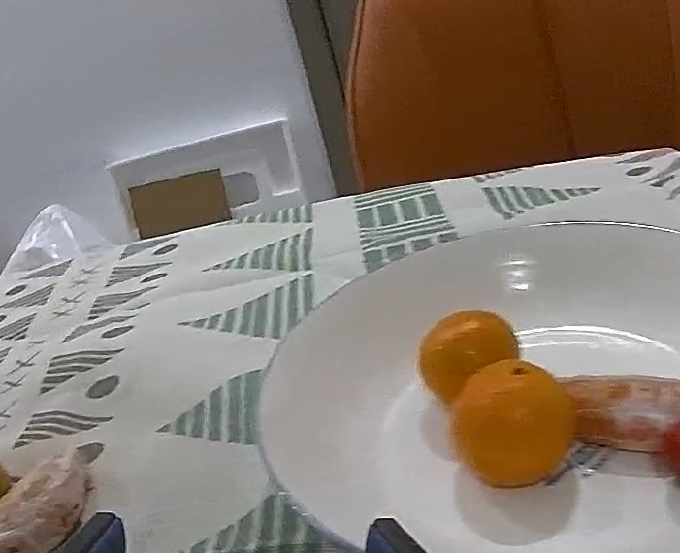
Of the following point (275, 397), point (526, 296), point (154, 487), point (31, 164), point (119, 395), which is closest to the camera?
point (275, 397)

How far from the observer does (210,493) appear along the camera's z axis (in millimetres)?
262

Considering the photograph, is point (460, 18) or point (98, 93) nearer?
point (460, 18)

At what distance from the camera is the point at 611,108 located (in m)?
0.733

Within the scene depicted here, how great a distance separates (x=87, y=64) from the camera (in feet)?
5.437

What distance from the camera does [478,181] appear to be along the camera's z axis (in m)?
0.499

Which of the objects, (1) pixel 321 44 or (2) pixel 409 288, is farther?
(1) pixel 321 44

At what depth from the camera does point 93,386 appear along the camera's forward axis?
0.345 m

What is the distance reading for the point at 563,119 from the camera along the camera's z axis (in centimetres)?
74.6

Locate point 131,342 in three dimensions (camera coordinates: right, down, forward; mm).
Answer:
(-108, 34, 366)

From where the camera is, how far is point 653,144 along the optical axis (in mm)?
728

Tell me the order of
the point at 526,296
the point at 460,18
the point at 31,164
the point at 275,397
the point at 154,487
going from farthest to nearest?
the point at 31,164 > the point at 460,18 > the point at 526,296 > the point at 154,487 > the point at 275,397

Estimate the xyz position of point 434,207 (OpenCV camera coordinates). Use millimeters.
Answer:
(62, -46, 470)

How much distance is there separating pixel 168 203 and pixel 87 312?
52.97 inches

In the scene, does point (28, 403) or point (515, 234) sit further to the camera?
point (28, 403)

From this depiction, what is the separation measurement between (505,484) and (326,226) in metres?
0.288

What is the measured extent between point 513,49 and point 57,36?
129.9 centimetres

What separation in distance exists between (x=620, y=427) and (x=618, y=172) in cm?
28.6

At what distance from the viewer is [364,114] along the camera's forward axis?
67.3cm

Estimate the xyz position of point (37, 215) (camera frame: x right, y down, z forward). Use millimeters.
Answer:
(-806, -177, 1828)

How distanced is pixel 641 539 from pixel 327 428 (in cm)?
11.5

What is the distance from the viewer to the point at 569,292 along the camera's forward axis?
302 mm

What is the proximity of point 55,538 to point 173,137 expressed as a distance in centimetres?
158.1
